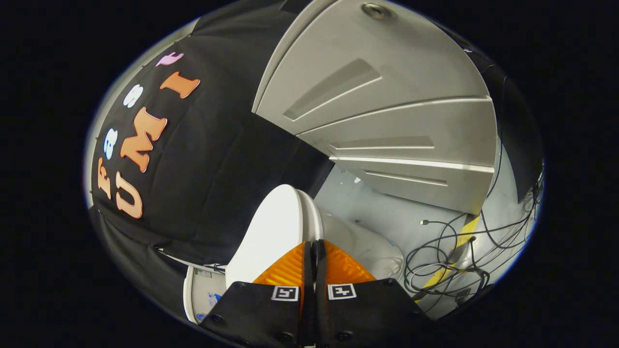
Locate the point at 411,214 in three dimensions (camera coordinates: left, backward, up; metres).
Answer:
(-0.345, -0.479, -0.138)

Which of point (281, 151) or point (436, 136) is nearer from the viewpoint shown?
point (436, 136)

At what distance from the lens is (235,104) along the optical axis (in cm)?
68.7

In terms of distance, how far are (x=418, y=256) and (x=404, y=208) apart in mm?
216

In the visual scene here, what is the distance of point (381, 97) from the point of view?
0.142 m

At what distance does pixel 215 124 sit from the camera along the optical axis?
2.218ft

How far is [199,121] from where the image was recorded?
62.0 cm

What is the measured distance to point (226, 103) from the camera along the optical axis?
0.660 m

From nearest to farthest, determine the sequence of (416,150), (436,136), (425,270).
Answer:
(436,136), (416,150), (425,270)

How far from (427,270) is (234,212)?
104.6 cm

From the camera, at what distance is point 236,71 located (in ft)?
1.953

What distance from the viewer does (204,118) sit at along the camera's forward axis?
62.9cm

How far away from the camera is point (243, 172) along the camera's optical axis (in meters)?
0.860

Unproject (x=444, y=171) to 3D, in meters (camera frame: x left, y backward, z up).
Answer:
(-0.207, -0.190, 0.017)

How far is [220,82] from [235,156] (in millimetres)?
511

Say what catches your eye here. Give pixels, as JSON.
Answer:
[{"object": "toilet lid", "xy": [271, 232]}, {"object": "bowl", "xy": [367, 246]}]

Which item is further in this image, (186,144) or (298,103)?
(186,144)

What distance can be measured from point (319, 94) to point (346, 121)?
7.0cm
